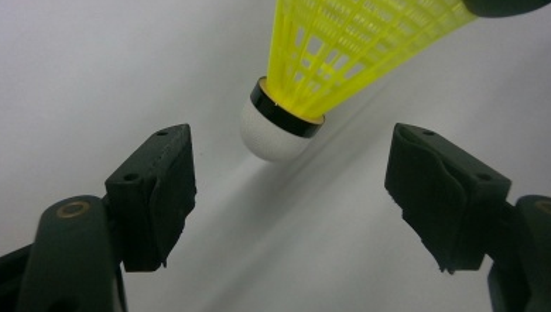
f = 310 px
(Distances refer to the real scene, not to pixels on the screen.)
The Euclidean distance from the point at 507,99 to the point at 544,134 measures 0.026 meters.
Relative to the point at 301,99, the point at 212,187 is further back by 0.040 meters.
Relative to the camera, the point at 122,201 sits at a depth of 0.069 meters.
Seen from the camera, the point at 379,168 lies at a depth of 0.154 meters.
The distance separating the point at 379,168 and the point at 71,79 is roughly 0.160 meters.
